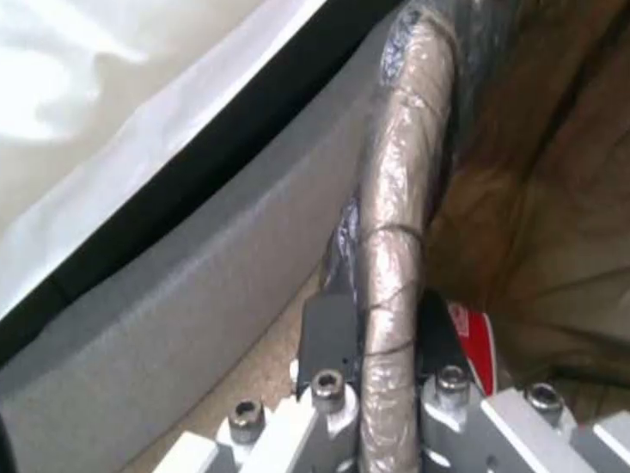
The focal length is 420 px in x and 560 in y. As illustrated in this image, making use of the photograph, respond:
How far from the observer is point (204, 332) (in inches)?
19.56

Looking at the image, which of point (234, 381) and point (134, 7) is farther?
point (234, 381)

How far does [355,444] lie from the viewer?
0.096 meters

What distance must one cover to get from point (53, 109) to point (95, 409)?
28.4 cm

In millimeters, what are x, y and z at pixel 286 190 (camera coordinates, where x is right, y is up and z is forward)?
(-32, 39, 479)

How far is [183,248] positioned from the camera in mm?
422

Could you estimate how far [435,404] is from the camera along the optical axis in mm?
94

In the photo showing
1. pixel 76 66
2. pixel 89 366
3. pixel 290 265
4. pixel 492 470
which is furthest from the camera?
pixel 290 265

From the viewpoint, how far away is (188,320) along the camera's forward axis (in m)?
0.469

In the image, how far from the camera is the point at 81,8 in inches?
8.86

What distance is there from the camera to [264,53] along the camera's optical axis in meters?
0.330

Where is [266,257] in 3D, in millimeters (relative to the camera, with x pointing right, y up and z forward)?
(-58, -19, 512)

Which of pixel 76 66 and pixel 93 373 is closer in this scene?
pixel 76 66

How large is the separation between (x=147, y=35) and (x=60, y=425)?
32.4 cm

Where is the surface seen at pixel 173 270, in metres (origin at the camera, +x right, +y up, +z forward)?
(-0.141, -0.026, 0.423)

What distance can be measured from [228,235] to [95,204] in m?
0.169

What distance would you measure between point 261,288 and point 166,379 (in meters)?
0.138

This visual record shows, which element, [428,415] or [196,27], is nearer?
[428,415]

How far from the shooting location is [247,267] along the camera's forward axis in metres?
0.495

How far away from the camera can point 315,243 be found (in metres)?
0.574

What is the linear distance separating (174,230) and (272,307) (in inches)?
7.68

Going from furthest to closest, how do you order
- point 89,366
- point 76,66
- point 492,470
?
1. point 89,366
2. point 76,66
3. point 492,470
